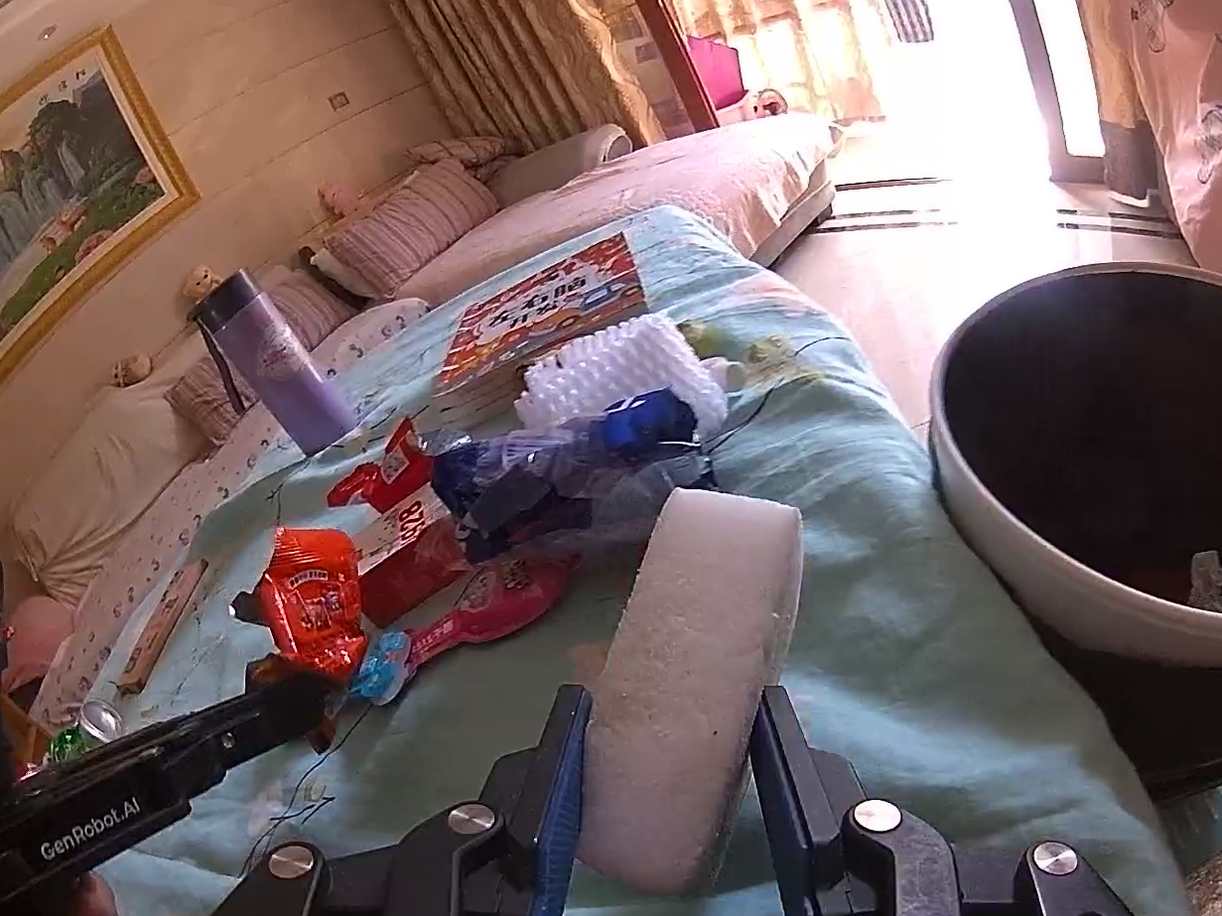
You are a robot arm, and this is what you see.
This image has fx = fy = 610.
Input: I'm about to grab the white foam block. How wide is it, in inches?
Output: About 1.1 in.
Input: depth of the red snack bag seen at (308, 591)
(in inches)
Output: About 6.8 in.
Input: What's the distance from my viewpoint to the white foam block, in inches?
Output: About 4.3 in.
